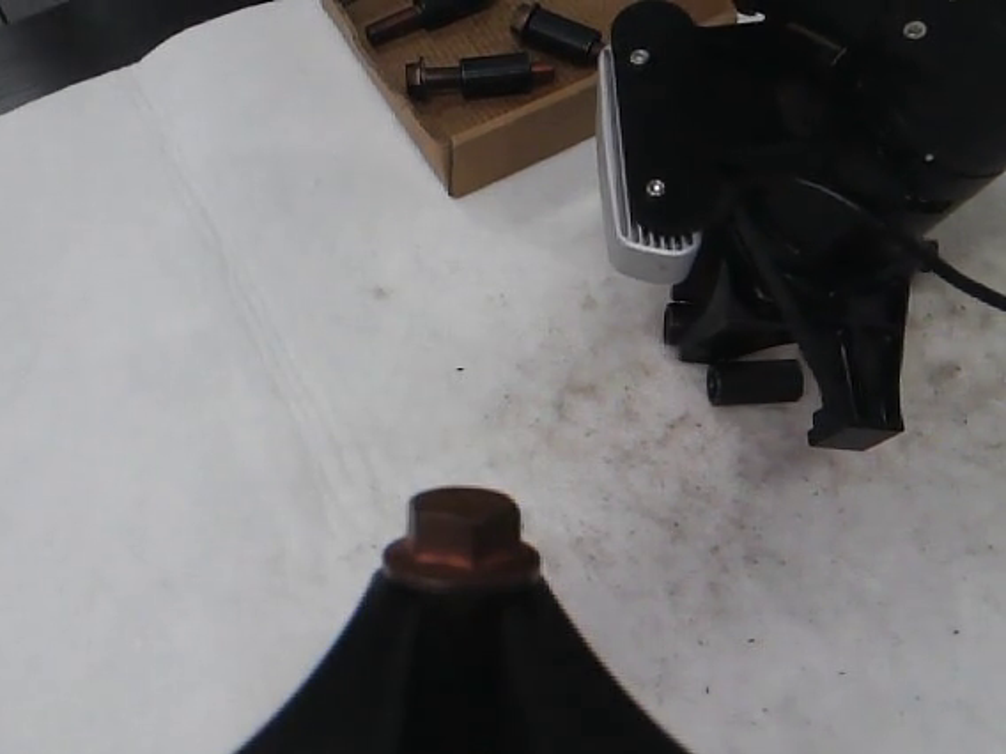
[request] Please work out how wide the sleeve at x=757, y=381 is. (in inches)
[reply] Just about 0.7 inches.
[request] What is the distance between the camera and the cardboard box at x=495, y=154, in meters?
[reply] Maybe 0.400 meters.
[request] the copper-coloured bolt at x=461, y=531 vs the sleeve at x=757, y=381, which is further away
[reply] It's the sleeve.
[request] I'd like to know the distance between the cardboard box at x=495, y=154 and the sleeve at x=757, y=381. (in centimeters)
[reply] roughly 15.3 centimeters
